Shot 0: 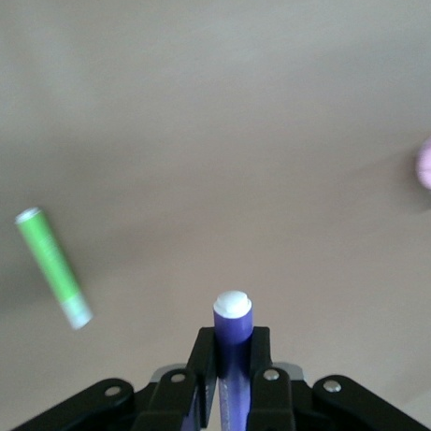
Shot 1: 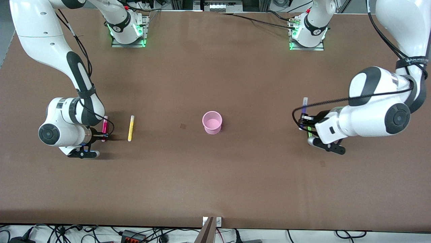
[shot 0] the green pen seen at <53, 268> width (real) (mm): 27
